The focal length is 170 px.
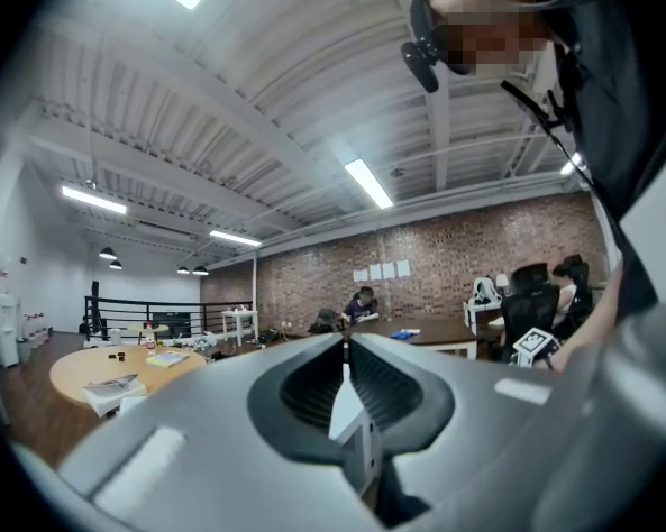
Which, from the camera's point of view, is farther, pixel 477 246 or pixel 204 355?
pixel 204 355

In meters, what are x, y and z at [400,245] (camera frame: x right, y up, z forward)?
(1.260, 0.380, 3.016)

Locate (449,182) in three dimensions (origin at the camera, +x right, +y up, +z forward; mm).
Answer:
(2156, 1522, 2516)

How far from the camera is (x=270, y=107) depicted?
3.968ft

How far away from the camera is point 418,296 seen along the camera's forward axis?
9.100ft

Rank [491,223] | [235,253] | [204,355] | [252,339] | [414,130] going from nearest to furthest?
[414,130]
[491,223]
[204,355]
[252,339]
[235,253]

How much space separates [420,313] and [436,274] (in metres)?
0.739

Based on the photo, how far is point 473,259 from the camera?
2.365 meters

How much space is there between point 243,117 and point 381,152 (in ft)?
5.526

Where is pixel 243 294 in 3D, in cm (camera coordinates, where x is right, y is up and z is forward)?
(-254.1, -83.7, 453.9)

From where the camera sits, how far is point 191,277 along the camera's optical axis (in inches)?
153.66

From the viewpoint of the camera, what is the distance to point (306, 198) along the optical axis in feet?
9.807

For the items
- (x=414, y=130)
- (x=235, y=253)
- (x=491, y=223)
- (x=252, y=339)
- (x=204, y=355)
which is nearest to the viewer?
(x=414, y=130)

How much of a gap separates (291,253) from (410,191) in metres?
3.128

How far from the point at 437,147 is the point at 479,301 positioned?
213.6 centimetres

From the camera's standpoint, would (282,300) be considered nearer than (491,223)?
No

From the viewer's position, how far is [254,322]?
13.119 feet

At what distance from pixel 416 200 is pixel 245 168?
2668 millimetres

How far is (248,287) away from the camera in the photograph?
4653 mm

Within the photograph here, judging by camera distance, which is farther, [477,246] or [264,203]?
[264,203]

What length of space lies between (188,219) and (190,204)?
0.729 metres

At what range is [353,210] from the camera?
306.6 centimetres

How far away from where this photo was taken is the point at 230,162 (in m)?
1.875
